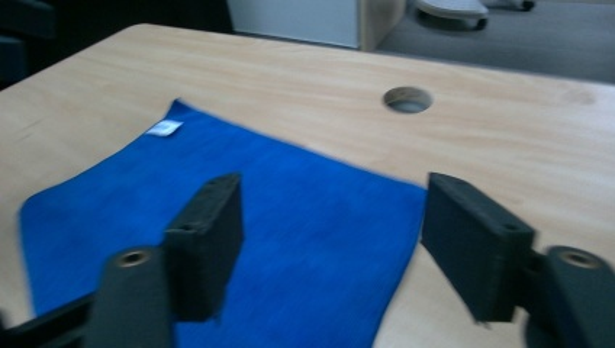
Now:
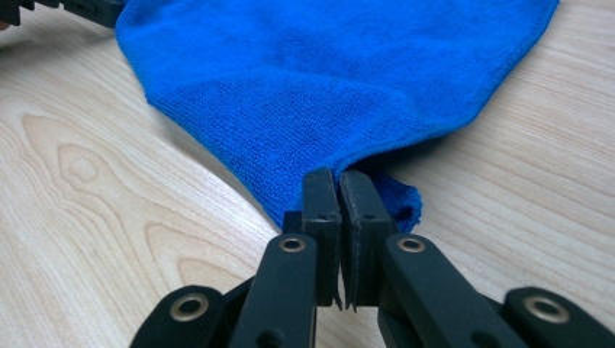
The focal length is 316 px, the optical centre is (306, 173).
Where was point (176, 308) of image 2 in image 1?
on the gripper
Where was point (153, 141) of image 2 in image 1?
out of view
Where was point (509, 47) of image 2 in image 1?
[389, 260]
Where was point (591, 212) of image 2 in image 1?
out of view
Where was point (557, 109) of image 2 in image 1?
[431, 334]
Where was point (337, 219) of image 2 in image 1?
on the gripper
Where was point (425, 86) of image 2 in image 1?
[317, 315]
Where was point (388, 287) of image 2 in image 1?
on the gripper
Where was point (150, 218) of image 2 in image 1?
out of view
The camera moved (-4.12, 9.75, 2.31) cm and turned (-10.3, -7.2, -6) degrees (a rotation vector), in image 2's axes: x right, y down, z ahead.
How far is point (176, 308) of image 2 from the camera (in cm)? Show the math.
Same point in image 1: it moves with the camera, so can't triangulate
Estimated depth ≈ 5.6 cm
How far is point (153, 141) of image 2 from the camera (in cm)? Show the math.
Same point in image 1: out of view, so can't triangulate
Estimated depth ≈ 18.7 cm
